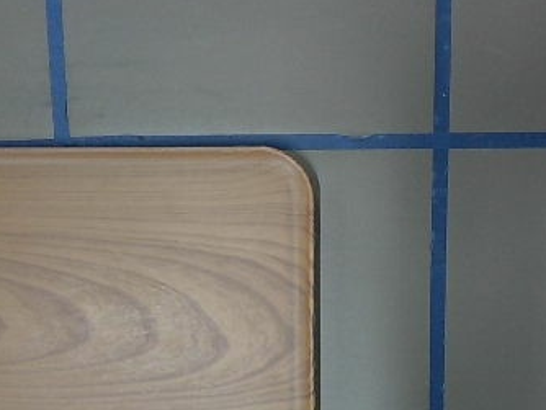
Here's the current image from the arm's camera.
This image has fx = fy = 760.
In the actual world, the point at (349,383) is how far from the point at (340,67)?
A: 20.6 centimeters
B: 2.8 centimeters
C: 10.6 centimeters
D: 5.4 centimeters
A
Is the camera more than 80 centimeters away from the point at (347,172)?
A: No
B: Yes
A
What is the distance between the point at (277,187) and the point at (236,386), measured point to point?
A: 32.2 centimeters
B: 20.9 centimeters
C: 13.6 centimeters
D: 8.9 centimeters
C
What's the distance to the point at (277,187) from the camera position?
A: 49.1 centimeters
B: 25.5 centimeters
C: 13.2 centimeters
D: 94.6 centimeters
A
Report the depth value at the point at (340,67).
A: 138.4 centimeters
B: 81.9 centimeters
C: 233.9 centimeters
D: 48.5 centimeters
D
